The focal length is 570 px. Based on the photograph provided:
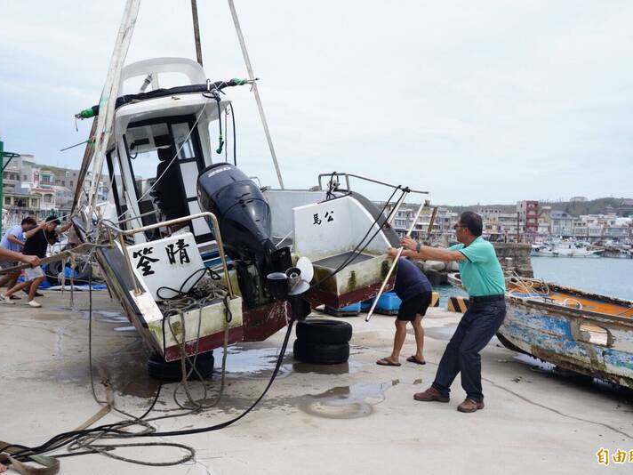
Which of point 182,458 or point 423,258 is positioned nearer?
point 182,458

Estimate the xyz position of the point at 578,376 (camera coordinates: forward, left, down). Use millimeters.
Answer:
(7081, -3272, 1739)

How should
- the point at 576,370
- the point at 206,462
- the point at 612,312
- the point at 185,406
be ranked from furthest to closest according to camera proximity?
the point at 612,312 → the point at 576,370 → the point at 185,406 → the point at 206,462

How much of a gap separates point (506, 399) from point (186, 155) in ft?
17.4

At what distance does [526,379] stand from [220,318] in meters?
3.91

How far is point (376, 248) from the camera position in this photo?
260 inches

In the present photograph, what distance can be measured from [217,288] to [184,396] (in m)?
1.14

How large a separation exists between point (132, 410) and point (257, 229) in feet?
6.50

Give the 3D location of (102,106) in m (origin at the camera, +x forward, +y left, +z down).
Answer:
(6.96, 2.61, -1.60)

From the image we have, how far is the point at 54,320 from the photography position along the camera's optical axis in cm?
935

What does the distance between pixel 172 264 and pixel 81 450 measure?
202 cm

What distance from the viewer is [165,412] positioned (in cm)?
500

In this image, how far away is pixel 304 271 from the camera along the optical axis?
5137 mm

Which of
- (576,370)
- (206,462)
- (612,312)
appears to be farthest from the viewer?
(612,312)

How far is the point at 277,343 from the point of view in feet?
27.5

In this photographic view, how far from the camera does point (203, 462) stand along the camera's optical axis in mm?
3845

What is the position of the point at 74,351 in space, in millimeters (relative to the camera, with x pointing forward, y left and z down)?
(7352, 3125, 1474)

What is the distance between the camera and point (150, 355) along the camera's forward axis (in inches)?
278

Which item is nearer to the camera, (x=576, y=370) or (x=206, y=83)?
(x=576, y=370)

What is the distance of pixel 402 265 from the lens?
6.97m

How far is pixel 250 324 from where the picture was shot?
19.2ft

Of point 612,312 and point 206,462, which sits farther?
point 612,312

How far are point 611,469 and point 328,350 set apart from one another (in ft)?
11.3
